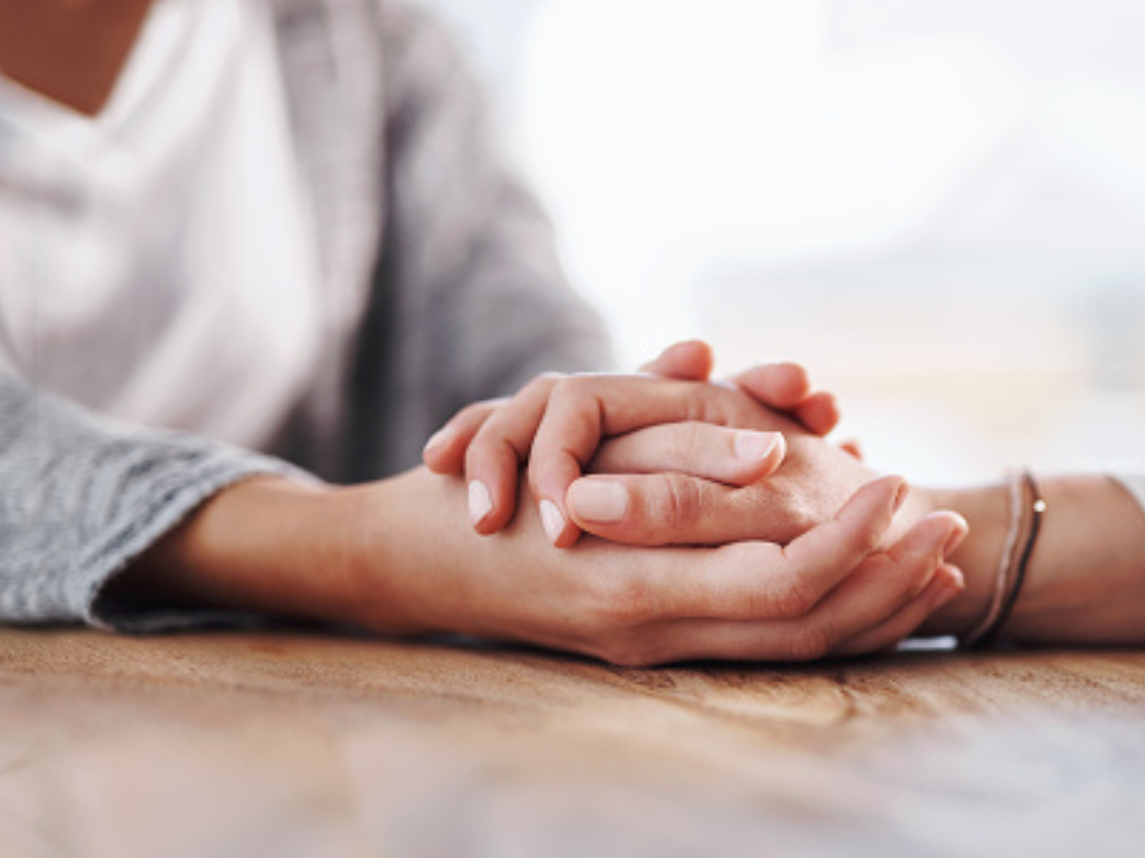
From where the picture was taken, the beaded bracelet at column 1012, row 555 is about 56 cm away.
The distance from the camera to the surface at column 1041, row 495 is 57 cm.
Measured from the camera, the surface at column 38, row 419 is 58 cm away.
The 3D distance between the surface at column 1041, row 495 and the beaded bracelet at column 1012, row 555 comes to 3 cm.
